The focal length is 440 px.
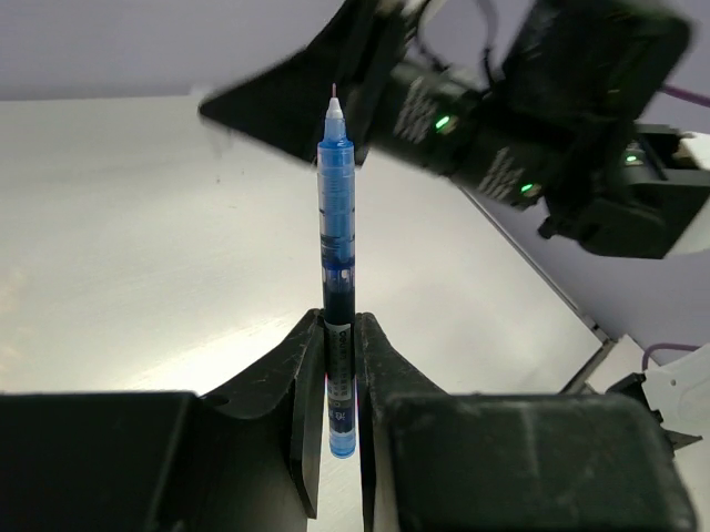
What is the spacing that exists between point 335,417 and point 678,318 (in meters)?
0.778

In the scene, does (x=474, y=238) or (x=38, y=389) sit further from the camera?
(x=474, y=238)

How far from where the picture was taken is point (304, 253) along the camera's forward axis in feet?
1.932

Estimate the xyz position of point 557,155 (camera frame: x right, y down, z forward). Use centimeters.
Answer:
(10.5, -6.1, 22.7)

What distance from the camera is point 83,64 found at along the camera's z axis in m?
0.595

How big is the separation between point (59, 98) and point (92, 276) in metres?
0.327

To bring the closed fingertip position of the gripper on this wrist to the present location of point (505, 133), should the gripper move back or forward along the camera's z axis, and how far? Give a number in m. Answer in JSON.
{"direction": "forward", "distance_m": 0.077}

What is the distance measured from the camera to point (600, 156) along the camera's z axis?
223 mm

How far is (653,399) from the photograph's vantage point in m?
0.454

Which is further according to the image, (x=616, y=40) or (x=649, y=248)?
(x=649, y=248)

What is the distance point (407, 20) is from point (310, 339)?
0.175 meters

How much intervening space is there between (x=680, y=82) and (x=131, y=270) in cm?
75.9

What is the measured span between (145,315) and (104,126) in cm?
30.4

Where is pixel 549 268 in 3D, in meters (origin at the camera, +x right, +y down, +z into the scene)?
(0.370, -0.007, 0.836)

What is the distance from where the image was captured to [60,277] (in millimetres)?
436

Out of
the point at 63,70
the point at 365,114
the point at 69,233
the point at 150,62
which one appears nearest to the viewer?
the point at 365,114

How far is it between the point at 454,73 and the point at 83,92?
612 millimetres

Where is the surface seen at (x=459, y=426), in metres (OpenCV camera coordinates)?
(0.008, 0.012, 0.033)

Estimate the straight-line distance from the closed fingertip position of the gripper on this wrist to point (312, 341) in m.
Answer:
0.038

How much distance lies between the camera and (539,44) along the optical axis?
19.5 centimetres

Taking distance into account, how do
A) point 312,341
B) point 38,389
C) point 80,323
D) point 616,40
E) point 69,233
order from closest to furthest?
point 312,341 → point 616,40 → point 38,389 → point 80,323 → point 69,233

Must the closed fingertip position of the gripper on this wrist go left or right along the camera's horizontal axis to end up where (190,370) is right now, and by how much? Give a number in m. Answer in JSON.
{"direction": "left", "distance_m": 0.162}

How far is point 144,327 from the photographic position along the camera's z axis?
0.441m

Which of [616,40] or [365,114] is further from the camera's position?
[365,114]

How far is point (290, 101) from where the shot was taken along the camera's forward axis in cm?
24.3

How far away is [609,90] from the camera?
19.9 cm

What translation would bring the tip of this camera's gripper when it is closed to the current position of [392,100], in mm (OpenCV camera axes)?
(24, -107, 78)
